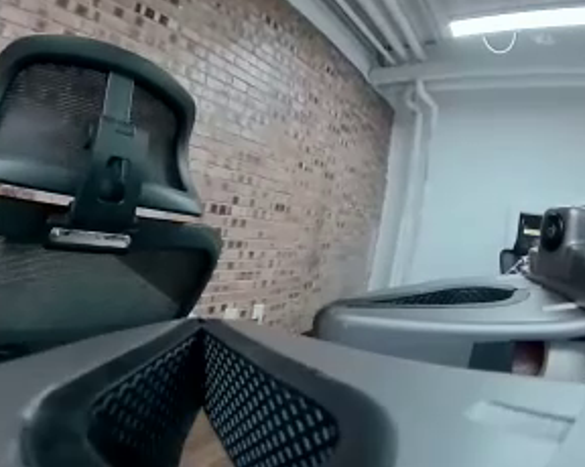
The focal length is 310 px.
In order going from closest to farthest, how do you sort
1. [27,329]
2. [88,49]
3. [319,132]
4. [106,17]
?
1. [88,49]
2. [27,329]
3. [106,17]
4. [319,132]

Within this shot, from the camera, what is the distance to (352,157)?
272.9 cm

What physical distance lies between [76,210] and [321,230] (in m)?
2.257

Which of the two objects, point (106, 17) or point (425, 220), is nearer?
point (106, 17)

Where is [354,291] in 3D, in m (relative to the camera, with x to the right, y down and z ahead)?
(0.646, 0.601, 3.309)

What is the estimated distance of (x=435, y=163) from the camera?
3.098m

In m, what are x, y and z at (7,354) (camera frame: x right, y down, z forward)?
(-0.377, 0.194, 0.304)

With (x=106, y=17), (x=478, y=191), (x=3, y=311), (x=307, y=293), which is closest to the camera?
(x=3, y=311)

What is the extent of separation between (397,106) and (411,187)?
1050 mm

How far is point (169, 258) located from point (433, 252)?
3111 millimetres

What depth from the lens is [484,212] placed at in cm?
291.0

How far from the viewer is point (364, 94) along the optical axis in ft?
9.126

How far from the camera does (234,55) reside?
1.408m

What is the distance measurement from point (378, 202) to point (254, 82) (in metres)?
2.271

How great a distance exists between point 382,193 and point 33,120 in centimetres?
357.7

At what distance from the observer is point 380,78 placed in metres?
2.804

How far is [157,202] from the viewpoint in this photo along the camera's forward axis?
1.169 ft

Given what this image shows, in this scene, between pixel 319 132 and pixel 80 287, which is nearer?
pixel 80 287

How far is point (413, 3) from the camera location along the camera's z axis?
7.542 feet

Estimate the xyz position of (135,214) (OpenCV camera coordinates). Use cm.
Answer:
(-16.4, -1.7, 29.3)

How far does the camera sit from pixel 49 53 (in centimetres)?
22.2

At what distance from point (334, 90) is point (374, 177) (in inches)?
47.13

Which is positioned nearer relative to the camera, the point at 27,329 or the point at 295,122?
the point at 27,329
